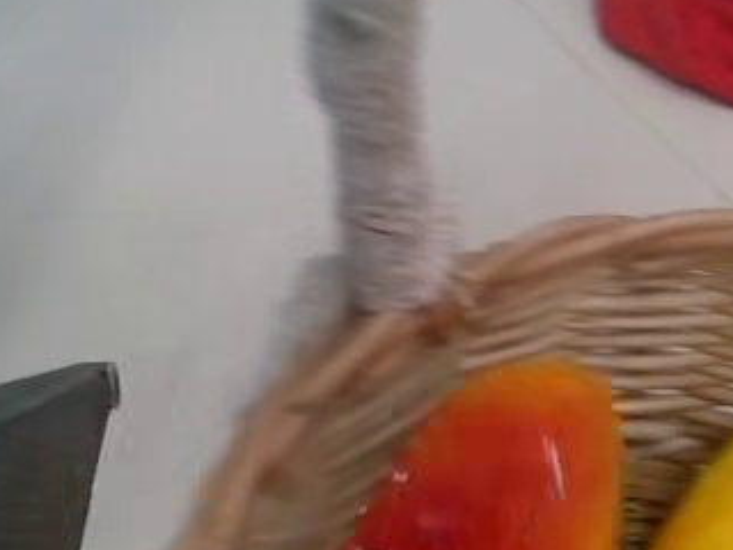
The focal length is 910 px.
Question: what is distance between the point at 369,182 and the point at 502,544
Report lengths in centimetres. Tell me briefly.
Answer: The distance is about 6.9 cm.

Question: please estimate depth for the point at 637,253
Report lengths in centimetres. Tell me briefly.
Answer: That's 20.4 cm.

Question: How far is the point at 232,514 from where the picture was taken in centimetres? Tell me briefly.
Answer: The camera is 15.7 cm from the point at 232,514.

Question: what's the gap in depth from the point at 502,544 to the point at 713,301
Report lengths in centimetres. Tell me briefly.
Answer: The gap is 5.6 cm.

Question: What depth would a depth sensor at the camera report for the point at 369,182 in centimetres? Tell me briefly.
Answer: Roughly 16.2 cm.

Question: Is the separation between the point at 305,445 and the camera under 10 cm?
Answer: nope

